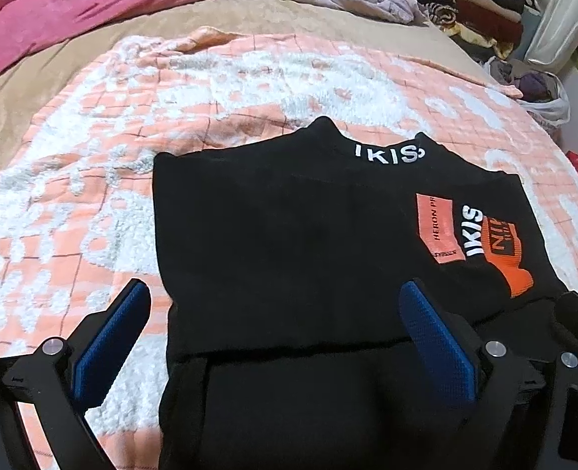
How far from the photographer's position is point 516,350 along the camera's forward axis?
7.76 inches

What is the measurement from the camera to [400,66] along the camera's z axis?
0.51 meters

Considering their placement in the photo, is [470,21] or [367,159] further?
[470,21]

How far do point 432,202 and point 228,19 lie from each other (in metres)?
0.57

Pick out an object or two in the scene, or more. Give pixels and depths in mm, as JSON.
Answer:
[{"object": "orange-and-white blanket", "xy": [83, 190], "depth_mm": 218}]

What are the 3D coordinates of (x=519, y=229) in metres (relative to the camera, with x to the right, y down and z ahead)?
(0.247, 0.002, 0.262)

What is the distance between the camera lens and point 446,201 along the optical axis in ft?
0.88

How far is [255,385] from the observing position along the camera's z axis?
0.532ft

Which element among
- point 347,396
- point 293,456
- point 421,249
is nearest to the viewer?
point 293,456

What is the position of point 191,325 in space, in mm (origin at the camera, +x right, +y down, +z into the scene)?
(-54, 52, 165)

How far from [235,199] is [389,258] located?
0.12 meters

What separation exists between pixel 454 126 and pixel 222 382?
1.469 feet

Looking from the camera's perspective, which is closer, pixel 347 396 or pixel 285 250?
pixel 347 396

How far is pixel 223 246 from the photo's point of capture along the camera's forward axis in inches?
8.05

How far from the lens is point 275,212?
22.8 centimetres

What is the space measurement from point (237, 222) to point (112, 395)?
0.15 m

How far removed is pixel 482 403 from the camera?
1.99 inches

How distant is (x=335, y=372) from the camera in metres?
0.17
